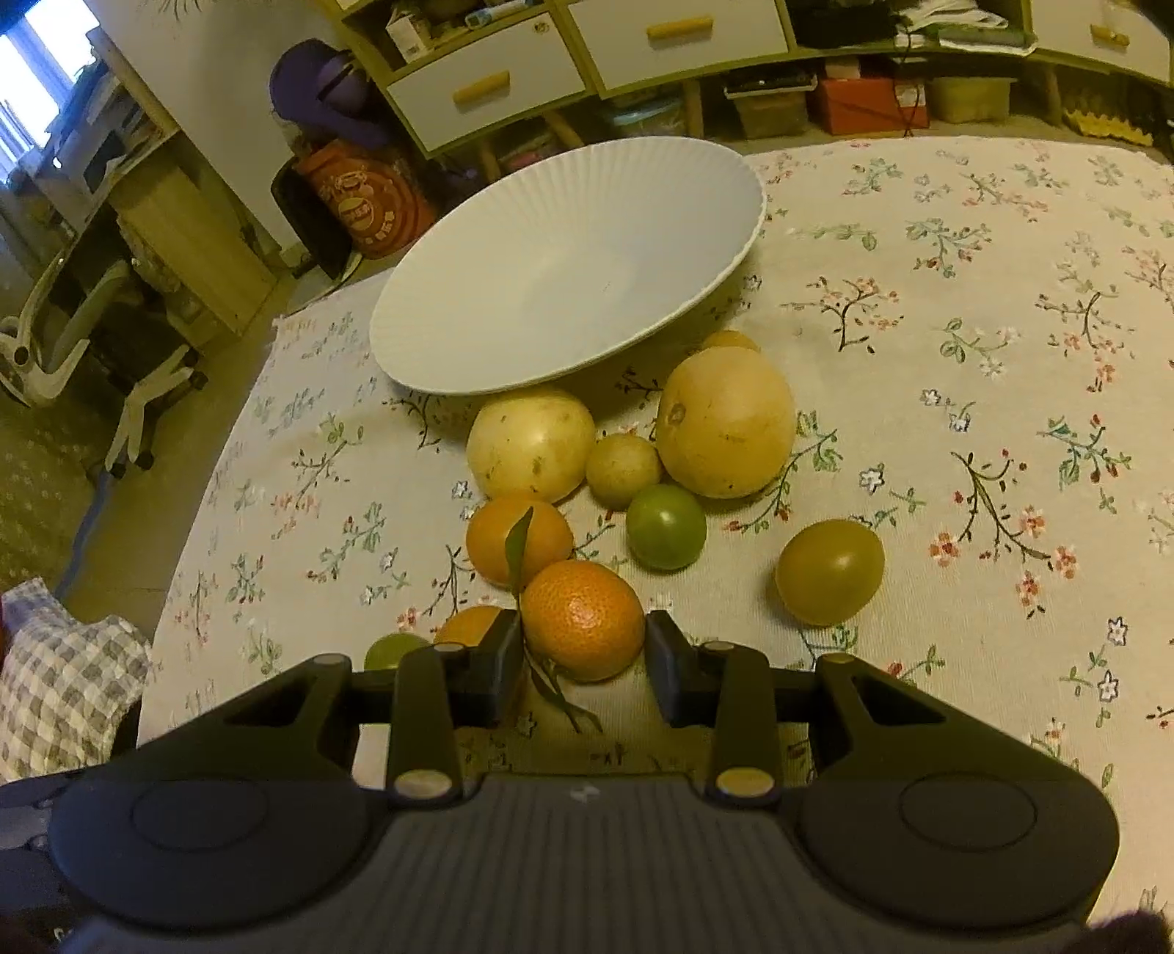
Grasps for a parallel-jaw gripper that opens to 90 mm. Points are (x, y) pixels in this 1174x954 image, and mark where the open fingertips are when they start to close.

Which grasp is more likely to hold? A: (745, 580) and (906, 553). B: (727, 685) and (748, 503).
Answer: A

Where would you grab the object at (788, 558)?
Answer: [[820, 512], [837, 659]]

